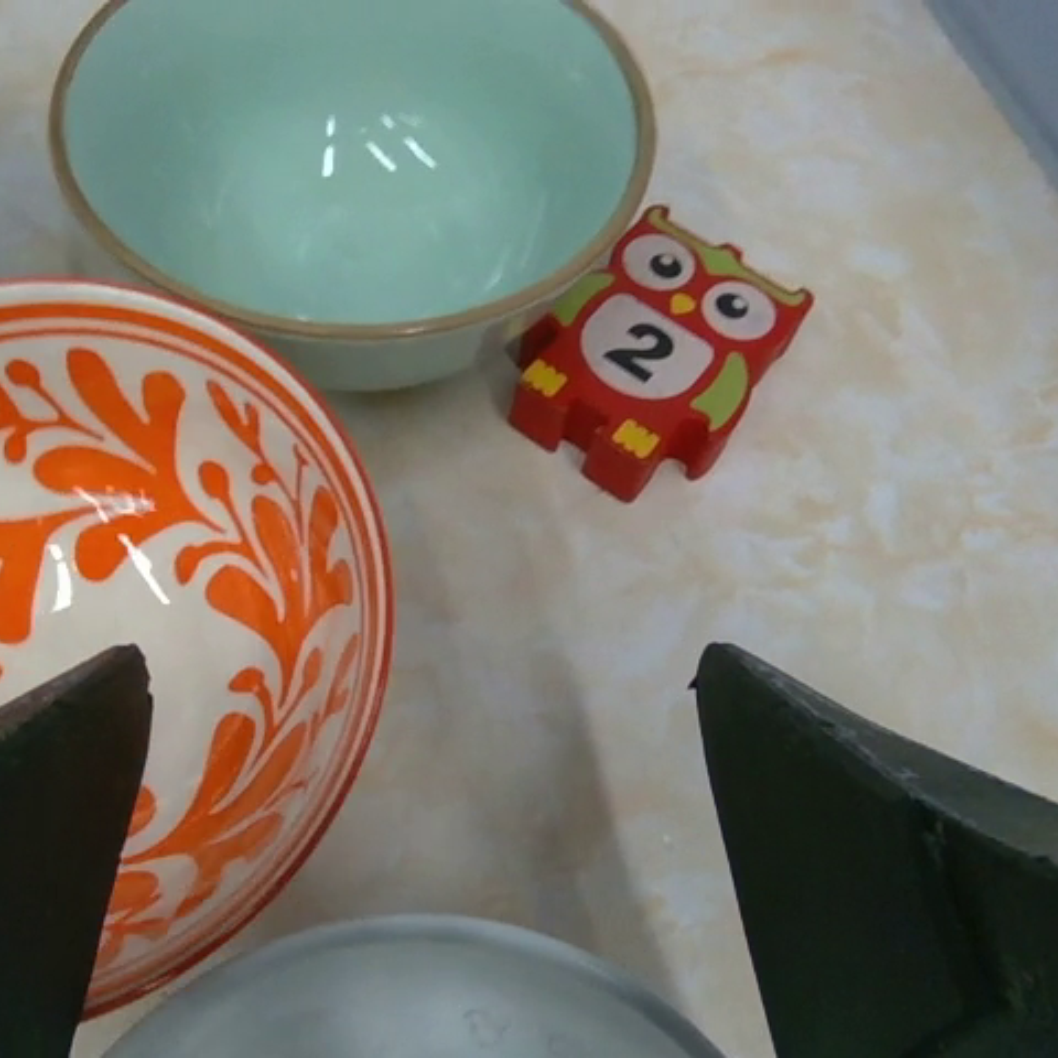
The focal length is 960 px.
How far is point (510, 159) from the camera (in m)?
0.218
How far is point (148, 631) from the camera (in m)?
0.189
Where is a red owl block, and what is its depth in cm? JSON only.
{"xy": [649, 353], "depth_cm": 22.1}
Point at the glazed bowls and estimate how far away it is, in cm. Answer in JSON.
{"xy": [400, 199], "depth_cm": 22.7}
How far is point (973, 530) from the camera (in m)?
0.226
